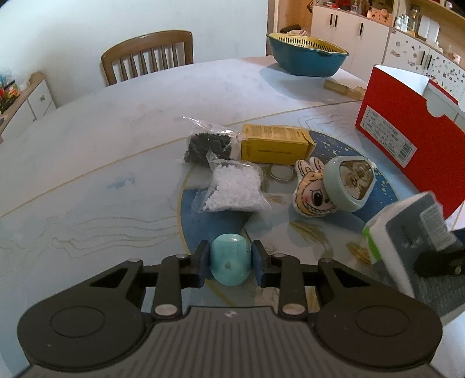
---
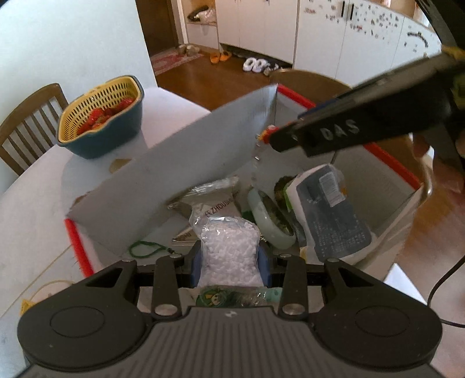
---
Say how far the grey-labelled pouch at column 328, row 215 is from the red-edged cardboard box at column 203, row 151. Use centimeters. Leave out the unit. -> 15.1
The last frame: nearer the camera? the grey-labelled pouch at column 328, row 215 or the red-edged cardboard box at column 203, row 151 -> grey-labelled pouch
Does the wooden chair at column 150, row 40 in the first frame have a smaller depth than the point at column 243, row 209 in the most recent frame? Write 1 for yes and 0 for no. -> 0
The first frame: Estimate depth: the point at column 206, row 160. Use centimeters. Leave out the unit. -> 22.2
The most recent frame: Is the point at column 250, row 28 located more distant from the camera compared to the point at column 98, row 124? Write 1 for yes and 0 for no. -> 1
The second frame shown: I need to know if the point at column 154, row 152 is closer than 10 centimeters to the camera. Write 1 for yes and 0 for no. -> 0
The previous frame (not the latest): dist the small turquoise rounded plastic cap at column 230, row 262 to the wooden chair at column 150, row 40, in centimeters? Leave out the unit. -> 107.1
